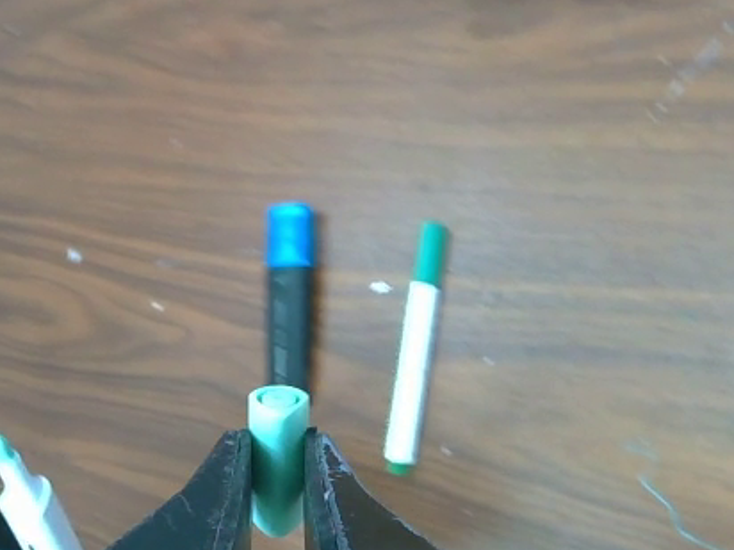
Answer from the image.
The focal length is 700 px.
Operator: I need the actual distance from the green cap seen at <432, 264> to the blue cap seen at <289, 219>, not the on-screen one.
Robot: 8.1 centimeters.
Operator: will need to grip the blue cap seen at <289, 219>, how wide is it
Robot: 2.4 centimeters.
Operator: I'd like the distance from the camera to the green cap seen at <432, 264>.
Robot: 33.7 centimeters.
